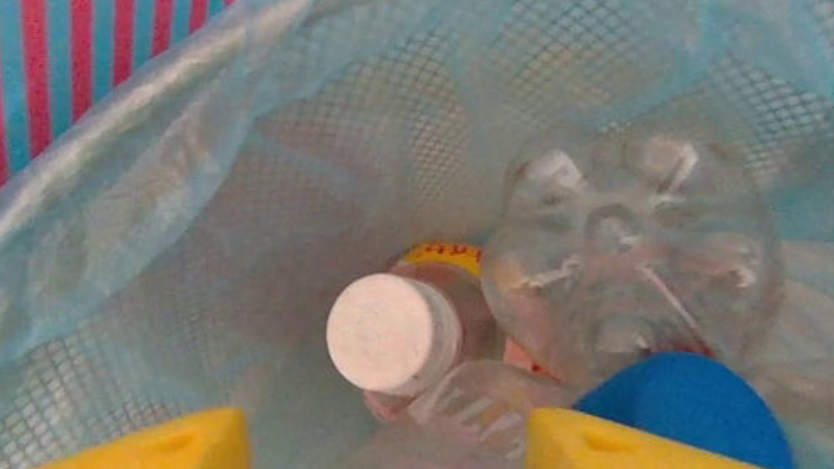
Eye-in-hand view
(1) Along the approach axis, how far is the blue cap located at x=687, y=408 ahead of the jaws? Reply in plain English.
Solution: 0.011m.
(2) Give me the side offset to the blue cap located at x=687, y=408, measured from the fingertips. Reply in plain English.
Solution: For the blue cap located at x=687, y=408: 0.048m right.
